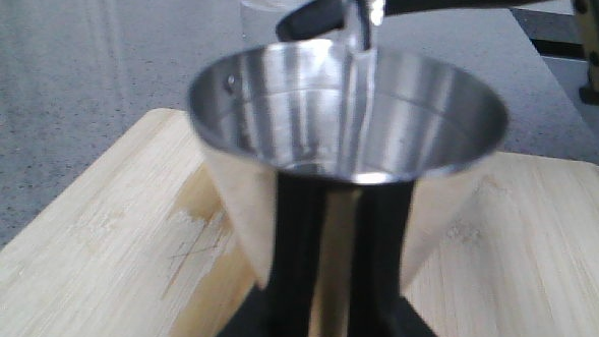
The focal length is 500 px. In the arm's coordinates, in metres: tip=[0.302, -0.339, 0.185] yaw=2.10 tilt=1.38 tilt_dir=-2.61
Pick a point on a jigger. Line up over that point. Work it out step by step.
Jigger: pixel (340, 187)
Spot straight below the gripper: (324, 309)
Gap right in the image ≈ 0.000 m
Gap up in the image ≈ -0.038 m (as if seen from straight overhead; perspective puts the point's pixel above the landing spot)
Image right, in the arm's axes = (cos(yaw), sin(yaw)) = (cos(2.10), sin(2.10)) = (-0.505, 0.863)
Image up, in the arm's axes = (-sin(yaw), cos(yaw)) = (-0.863, -0.505)
Move = gap right · image right + gap up · image up = 0.000 · (-0.505, 0.863) + (-0.038) · (-0.863, -0.505) = (0.033, 0.019) m
Goal = tip + move = (0.302, -0.339) + (0.033, 0.019) = (0.335, -0.320) m
Length of the move = √(0.033² + 0.019²) = 0.038 m
Already lined up (within 0.02 m)? 0.038 ≥ 0.02, so no
